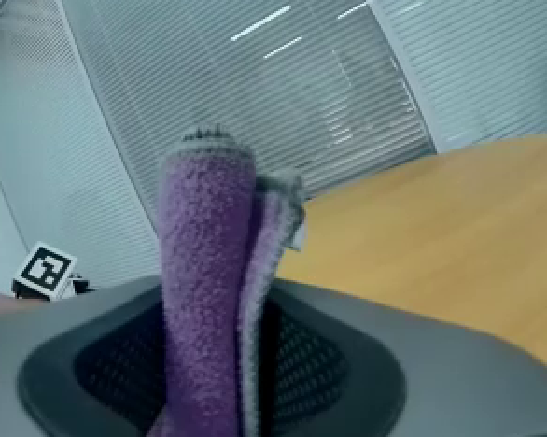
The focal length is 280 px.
Say how much deeper the spot at pixel x=424, y=86 sits than the spot at pixel x=445, y=202. (Unit: millimeters) No need to be exact.
252
How far from the camera would you say the spot at pixel x=471, y=58 is? (Unit: millimeters) No need to be exact.
692
In the actual world, the spot at pixel x=275, y=148 is how far from the spot at pixel x=424, y=86? (Unit: millimeters) No need to be exact.
507
Find the depth of the spot at pixel x=359, y=195. (Unit: millimeters) No need to be exact.
754
Depth to the spot at pixel x=25, y=296, please. (Unit: millimeters) No need to be exact.
284
What's the camera's distance to the spot at pixel x=17, y=288? (Unit: millimeters) No need to be exact.
278
Give me the depth of the spot at pixel x=275, y=148. (Unit: millimeters) No need to be exact.
917
Distance, the spot at pixel x=25, y=296 to the spot at pixel x=17, y=288? (Unit: millimeters) No need to be exact.
14
